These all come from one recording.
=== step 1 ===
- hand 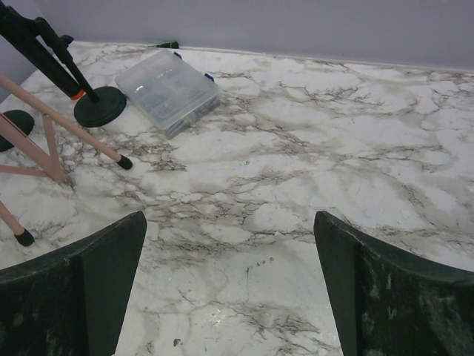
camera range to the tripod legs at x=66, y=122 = 41.4 cm.
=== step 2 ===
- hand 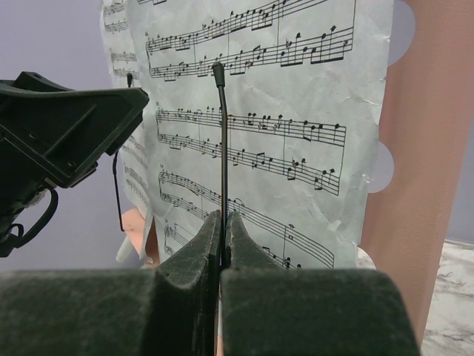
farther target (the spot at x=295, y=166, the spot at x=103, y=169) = The spot at x=103, y=169.
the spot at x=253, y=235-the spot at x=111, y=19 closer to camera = The spot at x=253, y=235.
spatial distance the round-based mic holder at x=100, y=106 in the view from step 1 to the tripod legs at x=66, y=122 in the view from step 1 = 20.2 cm.
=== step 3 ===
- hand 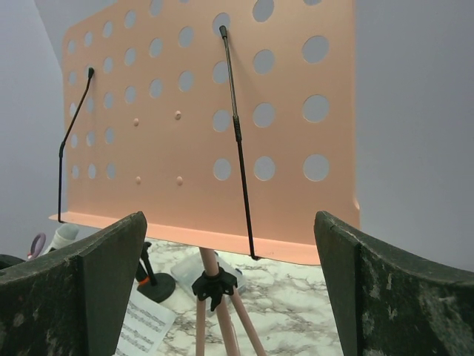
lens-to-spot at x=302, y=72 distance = 21.2 cm.
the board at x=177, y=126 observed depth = 28.5 cm.
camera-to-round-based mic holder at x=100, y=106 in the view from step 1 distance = 59.9 cm.
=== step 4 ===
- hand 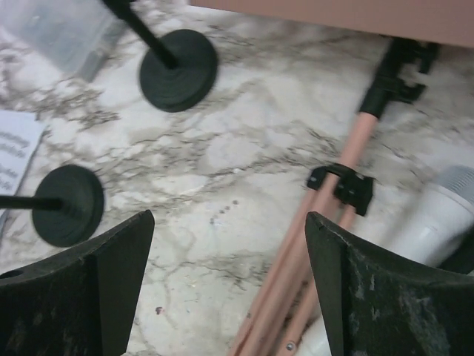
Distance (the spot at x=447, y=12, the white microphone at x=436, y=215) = 15.1 cm.
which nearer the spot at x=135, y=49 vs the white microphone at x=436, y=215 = The white microphone at x=436, y=215.
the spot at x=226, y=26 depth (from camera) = 37.9 cm.
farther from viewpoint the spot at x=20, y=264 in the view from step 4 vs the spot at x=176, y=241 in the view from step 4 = The spot at x=20, y=264 in the view from step 4.
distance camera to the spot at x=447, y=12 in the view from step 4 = 19.5 cm.
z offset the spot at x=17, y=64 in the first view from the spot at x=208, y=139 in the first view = 22.7 cm.
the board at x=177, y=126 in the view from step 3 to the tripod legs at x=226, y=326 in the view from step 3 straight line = 32.3 cm.
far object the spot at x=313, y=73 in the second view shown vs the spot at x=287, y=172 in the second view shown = The spot at x=287, y=172 in the second view shown.
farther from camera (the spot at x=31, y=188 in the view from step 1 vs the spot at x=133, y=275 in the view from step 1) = The spot at x=31, y=188 in the view from step 1.
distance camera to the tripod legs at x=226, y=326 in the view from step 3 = 44.4 cm.
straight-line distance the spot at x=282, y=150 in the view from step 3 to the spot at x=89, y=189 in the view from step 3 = 28.2 cm.
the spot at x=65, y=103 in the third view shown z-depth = 41.0 cm.
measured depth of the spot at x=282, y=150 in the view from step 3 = 22.4 cm.
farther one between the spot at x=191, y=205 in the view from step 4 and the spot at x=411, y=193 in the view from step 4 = The spot at x=191, y=205 in the view from step 4.
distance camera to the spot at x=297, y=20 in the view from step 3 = 21.2 cm.
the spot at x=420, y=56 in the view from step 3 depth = 58.4 cm.
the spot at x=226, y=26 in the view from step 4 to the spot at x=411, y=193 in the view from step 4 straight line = 30.0 cm.
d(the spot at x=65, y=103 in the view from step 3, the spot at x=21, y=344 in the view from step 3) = 42.2 cm.
